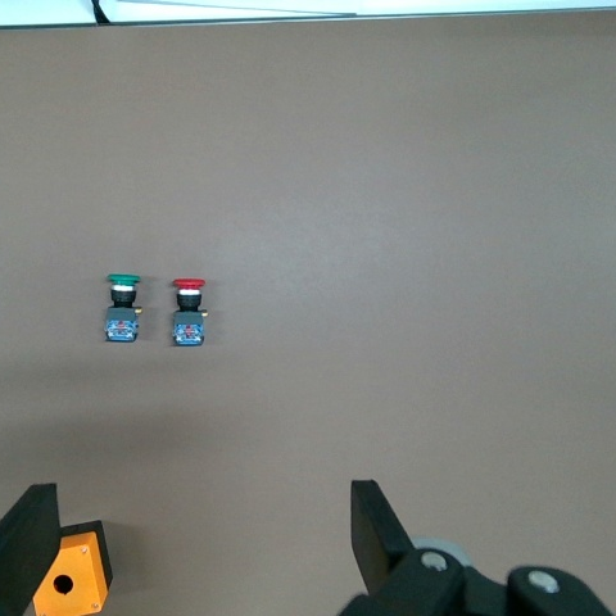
Operator: Teleop check — nudging the hand 27 inches forward, would it still be short of the red button seen at column 189, row 308? Write 1 for yes and 0 for no.
Robot: 0
Operator: Would you say the red button seen at column 189, row 308 is left or right of the gripper?
Robot: Left
